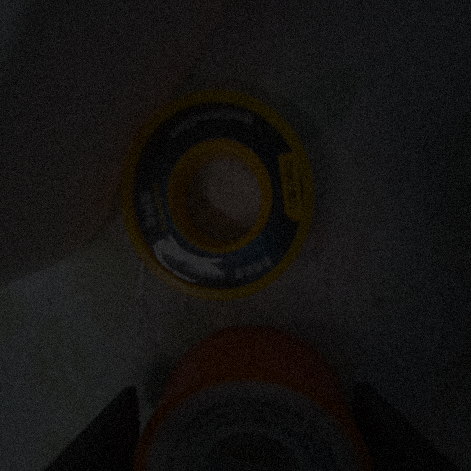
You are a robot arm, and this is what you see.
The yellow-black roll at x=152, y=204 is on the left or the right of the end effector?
left

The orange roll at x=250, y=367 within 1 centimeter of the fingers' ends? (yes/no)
no

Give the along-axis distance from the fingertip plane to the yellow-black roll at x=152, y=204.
0.9 centimeters

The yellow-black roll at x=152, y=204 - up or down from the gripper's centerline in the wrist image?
up

